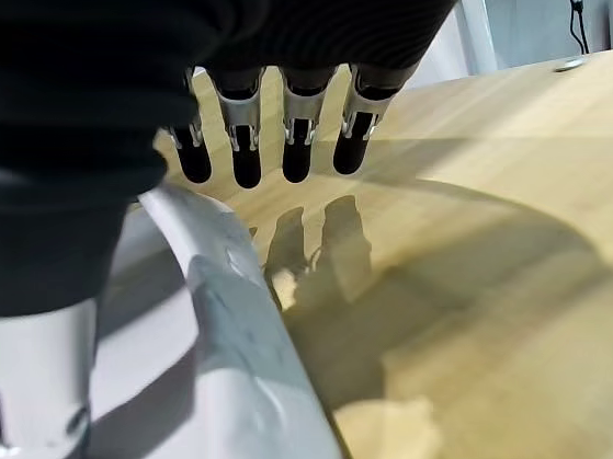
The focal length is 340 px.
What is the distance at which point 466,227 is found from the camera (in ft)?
0.517

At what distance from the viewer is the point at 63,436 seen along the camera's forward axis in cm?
6.8

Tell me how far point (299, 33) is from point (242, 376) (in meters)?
0.076

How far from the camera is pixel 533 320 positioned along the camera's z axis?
0.107 meters

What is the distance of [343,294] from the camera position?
0.153 meters

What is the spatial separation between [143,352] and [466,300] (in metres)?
0.125

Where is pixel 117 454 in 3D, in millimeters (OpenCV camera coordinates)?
(-57, 68, 99)

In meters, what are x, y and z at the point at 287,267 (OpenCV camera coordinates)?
(-0.011, 0.022, 0.192)

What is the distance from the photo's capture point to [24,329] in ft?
0.184

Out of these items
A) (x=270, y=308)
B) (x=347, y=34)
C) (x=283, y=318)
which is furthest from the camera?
(x=283, y=318)

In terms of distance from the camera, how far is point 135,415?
0.362 feet

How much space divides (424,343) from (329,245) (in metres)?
0.086

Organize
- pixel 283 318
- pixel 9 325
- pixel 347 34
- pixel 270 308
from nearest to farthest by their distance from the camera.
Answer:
pixel 9 325 → pixel 347 34 → pixel 270 308 → pixel 283 318

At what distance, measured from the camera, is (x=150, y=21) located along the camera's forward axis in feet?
0.152

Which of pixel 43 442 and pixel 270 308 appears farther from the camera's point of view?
pixel 270 308

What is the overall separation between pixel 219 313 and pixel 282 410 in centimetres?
2.8

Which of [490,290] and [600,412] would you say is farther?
[490,290]

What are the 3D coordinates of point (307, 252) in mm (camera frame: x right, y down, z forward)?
(0, 13, 197)

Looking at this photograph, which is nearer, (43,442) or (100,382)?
(43,442)

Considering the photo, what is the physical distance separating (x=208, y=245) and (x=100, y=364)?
7.6 cm

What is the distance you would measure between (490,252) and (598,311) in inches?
1.61

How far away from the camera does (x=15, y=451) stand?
6.6 cm

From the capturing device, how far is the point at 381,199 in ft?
0.699
